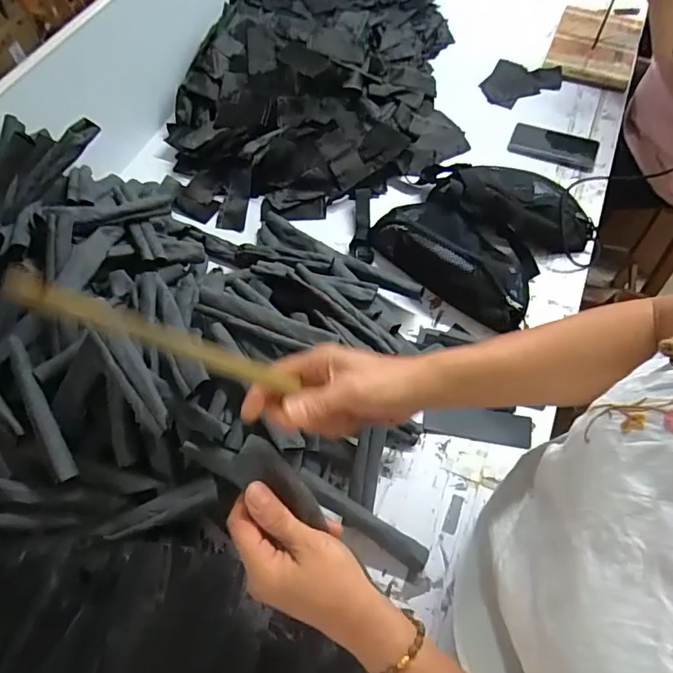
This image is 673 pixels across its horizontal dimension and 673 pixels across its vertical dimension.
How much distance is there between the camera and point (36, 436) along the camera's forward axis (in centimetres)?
59.7

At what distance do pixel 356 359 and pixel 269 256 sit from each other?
17.56 inches

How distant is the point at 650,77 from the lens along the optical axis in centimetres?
111.9

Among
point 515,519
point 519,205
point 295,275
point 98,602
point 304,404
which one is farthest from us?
point 519,205

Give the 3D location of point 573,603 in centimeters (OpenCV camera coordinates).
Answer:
(11.9, 13.4, 25.1)

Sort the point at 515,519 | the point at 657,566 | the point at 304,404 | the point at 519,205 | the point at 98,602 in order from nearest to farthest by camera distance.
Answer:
the point at 657,566 → the point at 304,404 → the point at 515,519 → the point at 98,602 → the point at 519,205

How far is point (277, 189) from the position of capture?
951mm

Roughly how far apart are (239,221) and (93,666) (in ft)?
2.24

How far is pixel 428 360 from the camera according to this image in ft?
1.36

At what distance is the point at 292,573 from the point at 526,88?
1.16 metres

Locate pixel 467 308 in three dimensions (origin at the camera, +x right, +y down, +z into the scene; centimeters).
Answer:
(21.2, -4.6, 81.4)

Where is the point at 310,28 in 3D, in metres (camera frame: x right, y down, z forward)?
(-0.057, -0.687, 1.118)

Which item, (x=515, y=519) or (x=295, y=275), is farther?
(x=295, y=275)

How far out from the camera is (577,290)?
861mm

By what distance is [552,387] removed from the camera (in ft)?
1.37

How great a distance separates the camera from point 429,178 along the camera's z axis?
960 mm

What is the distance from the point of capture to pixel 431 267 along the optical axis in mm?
837

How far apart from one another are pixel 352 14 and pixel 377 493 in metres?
1.06

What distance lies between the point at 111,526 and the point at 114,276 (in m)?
0.33

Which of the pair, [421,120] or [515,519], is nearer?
[515,519]

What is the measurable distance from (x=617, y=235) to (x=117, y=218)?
4.426 feet

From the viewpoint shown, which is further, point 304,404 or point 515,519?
point 515,519

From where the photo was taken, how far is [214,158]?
0.95m
